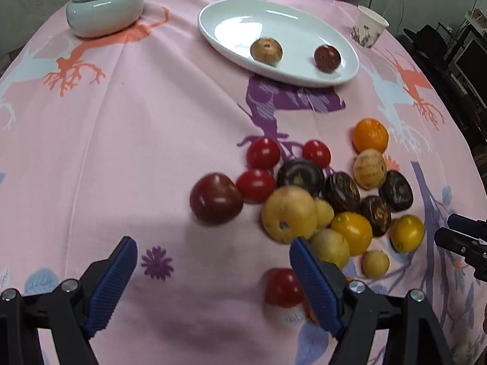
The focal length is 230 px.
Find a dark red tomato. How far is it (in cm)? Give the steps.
Position in the image: (264, 152)
Endpoints: (247, 152), (280, 154)
Apparent span = √((280 - 247)² + (154 - 152)²) = 33 px
Physical span ≈ 3.0 cm
Depth = focal length × physical span / apparent span = 230 × 3.0 / 33 = 20.9 cm
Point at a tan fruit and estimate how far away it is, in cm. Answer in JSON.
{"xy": [289, 215], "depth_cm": 16.0}
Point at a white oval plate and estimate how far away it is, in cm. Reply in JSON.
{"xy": [232, 23], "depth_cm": 32.7}
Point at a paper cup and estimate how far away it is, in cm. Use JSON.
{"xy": [369, 24], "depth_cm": 29.9}
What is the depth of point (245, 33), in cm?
31.8
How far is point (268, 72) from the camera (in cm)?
24.6
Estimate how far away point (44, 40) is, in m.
0.290
